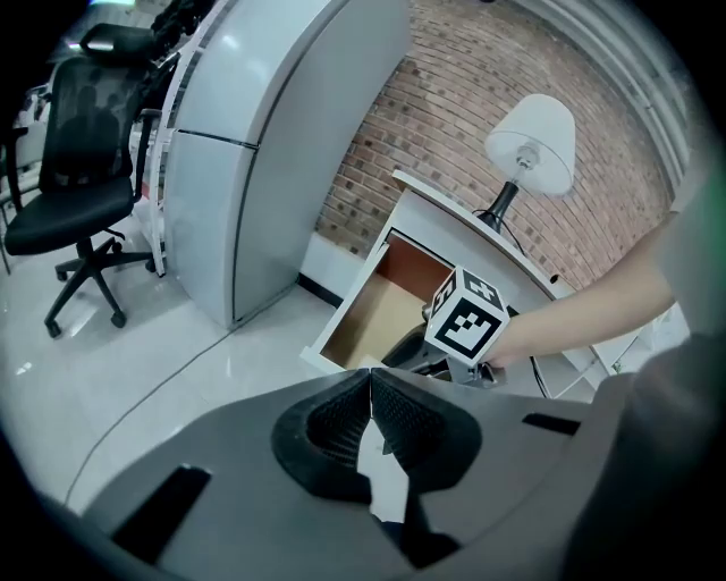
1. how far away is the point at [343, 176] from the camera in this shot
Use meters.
Its depth is about 0.790 meters.
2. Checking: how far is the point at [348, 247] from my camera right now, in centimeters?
That's 94.8 centimeters.
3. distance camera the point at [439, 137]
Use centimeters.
About 60.4 centimeters from the camera.
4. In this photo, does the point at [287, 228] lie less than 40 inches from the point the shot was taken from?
yep
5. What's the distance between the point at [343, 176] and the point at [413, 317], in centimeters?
That's roughly 79.2 centimeters.
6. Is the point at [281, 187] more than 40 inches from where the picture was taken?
nope
